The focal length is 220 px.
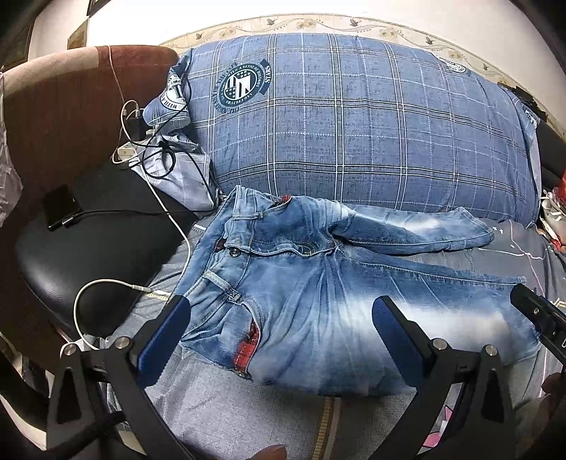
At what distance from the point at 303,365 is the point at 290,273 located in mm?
128

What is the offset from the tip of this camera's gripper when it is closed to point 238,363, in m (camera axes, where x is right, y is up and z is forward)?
(-0.039, -0.086, 0.044)

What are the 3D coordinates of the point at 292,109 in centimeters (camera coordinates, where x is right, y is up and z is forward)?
(2.4, 25.7, 39.8)

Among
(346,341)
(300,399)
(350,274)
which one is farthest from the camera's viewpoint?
(350,274)

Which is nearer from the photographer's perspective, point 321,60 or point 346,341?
point 346,341

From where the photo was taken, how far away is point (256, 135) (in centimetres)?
43.2

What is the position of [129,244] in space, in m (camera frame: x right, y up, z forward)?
(-0.236, -0.016, 0.280)

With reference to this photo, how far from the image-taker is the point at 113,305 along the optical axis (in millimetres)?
223

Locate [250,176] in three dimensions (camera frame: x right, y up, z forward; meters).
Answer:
(-0.067, 0.131, 0.481)

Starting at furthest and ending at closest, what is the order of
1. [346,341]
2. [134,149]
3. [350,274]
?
[134,149] → [350,274] → [346,341]

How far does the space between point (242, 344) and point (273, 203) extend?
0.262m

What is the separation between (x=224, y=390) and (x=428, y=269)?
1.013 feet

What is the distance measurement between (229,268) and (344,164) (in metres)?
0.307

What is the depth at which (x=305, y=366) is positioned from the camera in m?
0.181

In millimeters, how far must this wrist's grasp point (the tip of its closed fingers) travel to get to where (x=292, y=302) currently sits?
128

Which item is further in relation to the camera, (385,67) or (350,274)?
(385,67)

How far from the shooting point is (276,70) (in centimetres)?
37.7

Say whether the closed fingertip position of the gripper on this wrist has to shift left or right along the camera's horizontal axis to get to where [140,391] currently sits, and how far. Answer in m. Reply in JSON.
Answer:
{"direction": "left", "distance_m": 0.041}

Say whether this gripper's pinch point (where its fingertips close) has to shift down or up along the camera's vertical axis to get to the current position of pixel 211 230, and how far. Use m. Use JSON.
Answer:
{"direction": "up", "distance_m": 0.042}

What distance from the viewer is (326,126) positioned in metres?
0.396

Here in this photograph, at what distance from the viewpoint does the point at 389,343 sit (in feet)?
0.274

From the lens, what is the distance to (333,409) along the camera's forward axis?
0.505 feet

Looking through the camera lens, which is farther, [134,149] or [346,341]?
[134,149]

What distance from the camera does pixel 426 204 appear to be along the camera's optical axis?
41.1 centimetres

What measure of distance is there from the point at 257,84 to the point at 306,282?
41.7cm

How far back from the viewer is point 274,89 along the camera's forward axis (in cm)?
39.1

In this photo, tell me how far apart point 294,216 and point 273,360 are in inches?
8.75
